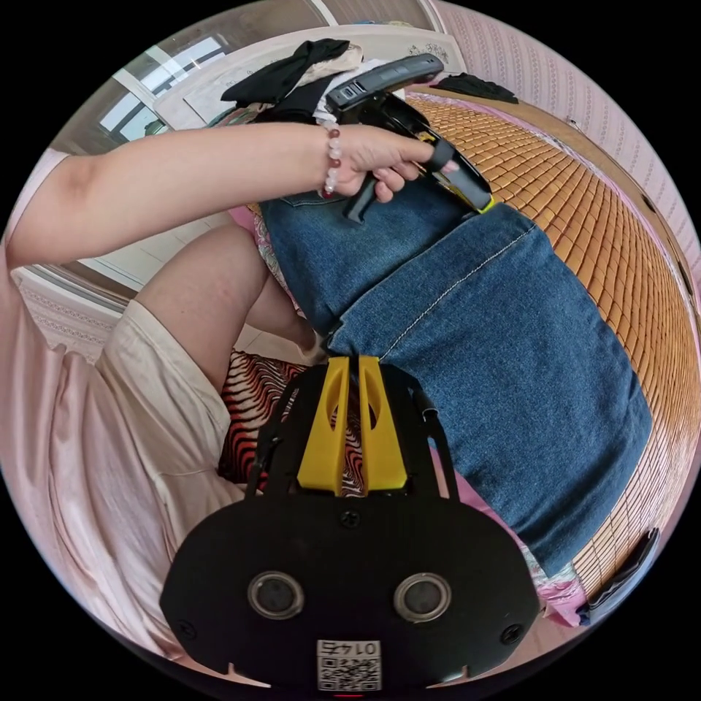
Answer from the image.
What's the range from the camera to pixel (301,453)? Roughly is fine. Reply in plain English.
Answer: Pixel (301,453) sits about 67 mm away.
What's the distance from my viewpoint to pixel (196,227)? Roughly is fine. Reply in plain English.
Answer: Approximately 846 mm.
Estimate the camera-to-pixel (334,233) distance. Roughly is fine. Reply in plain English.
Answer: Maybe 222 mm.
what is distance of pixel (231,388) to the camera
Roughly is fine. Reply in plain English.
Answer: Its depth is about 273 mm.
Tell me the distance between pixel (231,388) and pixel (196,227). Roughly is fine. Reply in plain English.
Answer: Around 1200 mm, point to point.
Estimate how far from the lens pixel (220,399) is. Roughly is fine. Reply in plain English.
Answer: It's about 240 mm away.
